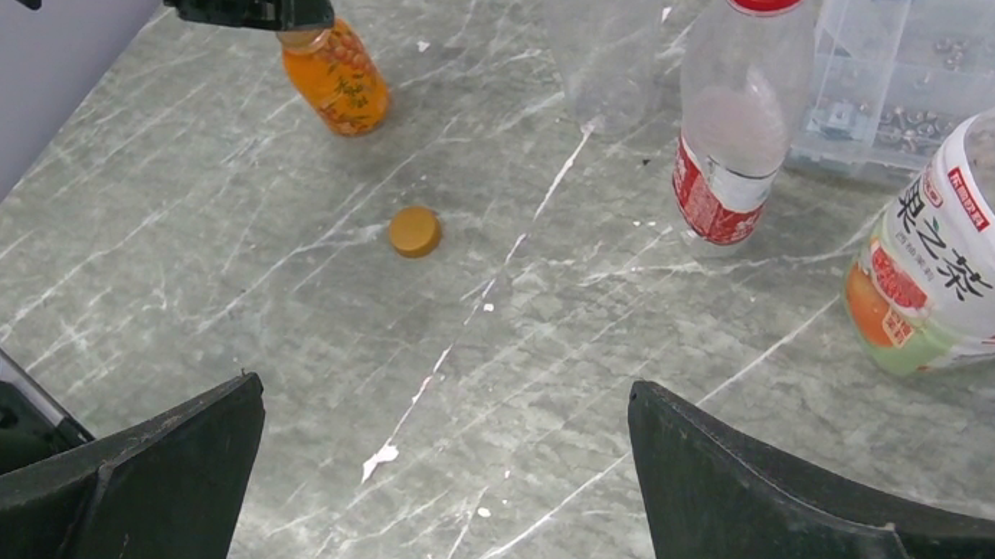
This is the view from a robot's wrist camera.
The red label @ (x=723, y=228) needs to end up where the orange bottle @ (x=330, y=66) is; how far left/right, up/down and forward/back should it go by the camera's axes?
left: 25.3 cm / up: 13.7 cm / forward: 10.9 cm

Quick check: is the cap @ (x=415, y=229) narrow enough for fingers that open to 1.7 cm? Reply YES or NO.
NO

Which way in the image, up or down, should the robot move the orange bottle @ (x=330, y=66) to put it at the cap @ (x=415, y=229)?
down

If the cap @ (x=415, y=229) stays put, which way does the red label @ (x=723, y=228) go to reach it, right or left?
left

